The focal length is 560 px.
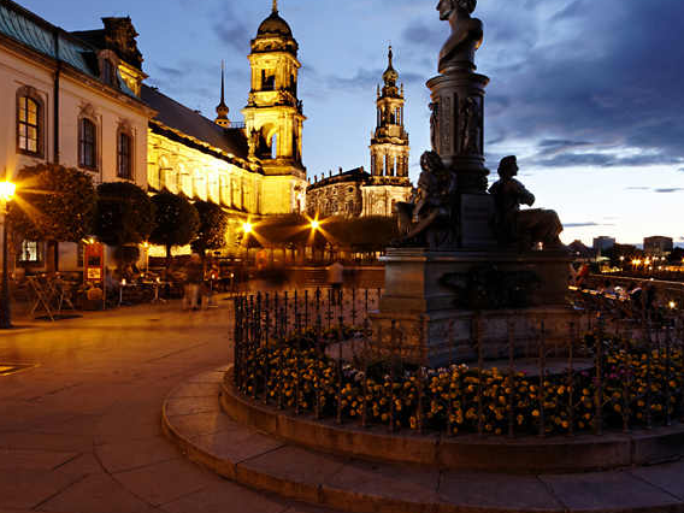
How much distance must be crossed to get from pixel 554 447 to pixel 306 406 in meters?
2.20

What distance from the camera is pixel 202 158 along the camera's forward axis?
6066cm

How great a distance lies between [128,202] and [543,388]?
2574 centimetres

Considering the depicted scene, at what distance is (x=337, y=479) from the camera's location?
410 cm

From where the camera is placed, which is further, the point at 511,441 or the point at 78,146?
the point at 78,146

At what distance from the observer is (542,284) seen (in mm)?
7489

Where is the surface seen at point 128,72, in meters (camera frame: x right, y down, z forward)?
(-15.29, -13.20, 40.88)

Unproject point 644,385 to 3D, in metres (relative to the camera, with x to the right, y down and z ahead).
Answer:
(2.55, 1.09, 4.61)

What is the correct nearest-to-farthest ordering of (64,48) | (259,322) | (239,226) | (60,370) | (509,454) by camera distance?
(509,454) → (259,322) → (60,370) → (64,48) → (239,226)

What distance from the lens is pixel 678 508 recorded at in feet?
11.7

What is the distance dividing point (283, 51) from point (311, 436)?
75.9 m

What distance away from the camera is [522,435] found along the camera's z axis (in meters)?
4.38

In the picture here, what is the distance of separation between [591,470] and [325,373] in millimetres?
2343

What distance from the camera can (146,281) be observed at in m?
22.5

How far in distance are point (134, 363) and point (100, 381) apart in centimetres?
134

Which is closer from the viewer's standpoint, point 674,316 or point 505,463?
point 505,463

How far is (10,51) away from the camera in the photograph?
24795 mm

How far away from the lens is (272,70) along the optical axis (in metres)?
76.2

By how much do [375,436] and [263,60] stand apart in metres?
77.4

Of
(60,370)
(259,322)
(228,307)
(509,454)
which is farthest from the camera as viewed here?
(228,307)

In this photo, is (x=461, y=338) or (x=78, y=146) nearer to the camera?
(x=461, y=338)

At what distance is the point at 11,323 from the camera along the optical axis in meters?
14.4

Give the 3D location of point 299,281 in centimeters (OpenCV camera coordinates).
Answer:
(-275, 160, 3690)
